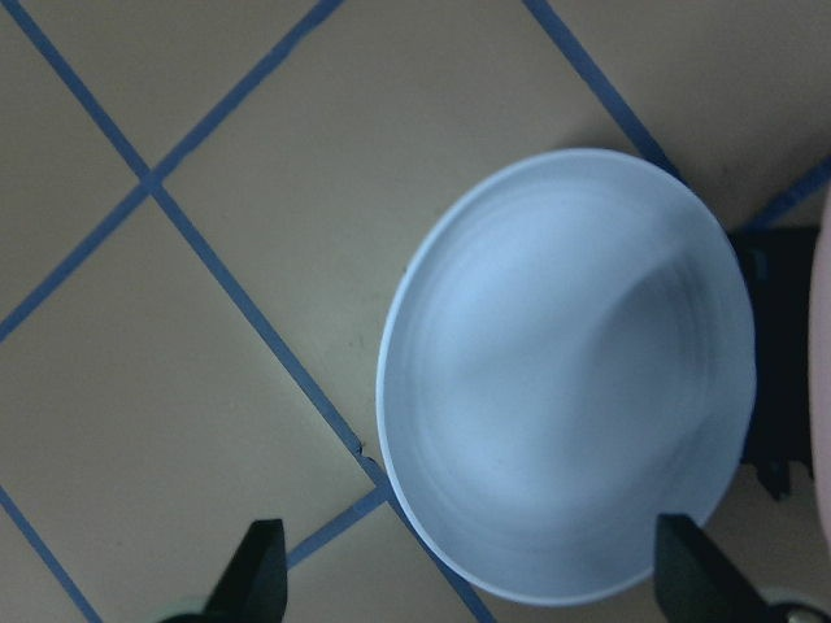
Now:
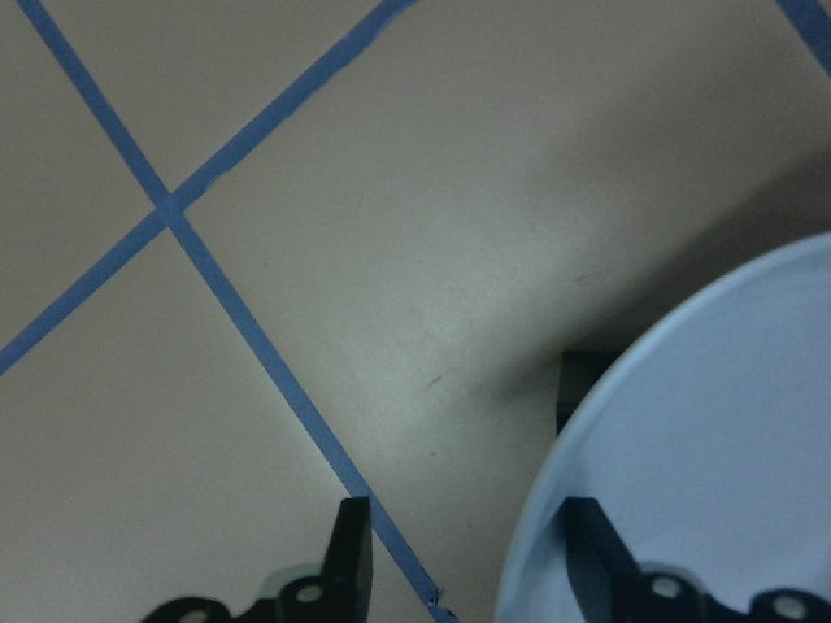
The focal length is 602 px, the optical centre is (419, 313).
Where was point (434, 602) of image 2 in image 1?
[359, 452]
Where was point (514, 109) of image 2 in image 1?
[387, 97]
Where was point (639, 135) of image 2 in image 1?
[467, 111]
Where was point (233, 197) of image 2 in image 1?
[196, 169]
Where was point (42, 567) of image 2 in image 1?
[61, 465]
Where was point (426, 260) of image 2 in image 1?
[336, 204]
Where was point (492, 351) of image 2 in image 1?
[385, 263]
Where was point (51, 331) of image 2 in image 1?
[62, 279]
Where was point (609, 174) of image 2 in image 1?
[451, 137]
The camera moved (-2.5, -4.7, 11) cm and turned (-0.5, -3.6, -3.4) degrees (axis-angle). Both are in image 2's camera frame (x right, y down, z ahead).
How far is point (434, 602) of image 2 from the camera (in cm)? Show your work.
Match in image 1: (359, 452)
Lens distortion: small
With the camera's turn undone = (359, 452) rotated by (0.5, 3.6, 3.4) degrees = (389, 443)
Disparity in y = 443 - 602 = -159 px
Pixels from centre = 443 - 313 = 130 px
Depth = (focal length * move down - pixels from centre * move ahead) / disparity = (602 * (-4.7) - 130 * 11) / (-159) = (-2829.4 - 1430) / (-159) = -4259.4 / (-159) = 26.8 cm
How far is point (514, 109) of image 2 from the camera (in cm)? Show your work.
Match in image 1: (387, 97)
Lens distortion: small
With the camera's turn undone = (387, 97) rotated by (0.5, 3.6, 3.4) degrees = (438, 91)
Disparity in x = 438 - 514 = -76 px
Pixels from centre = 438 - 419 = 19 px
Depth = (focal length * move right - pixels from centre * move ahead) / disparity = (602 * (-2.5) - 19 * 11) / (-76) = (-1505 - 209) / (-76) = -1714 / (-76) = 22.6 cm
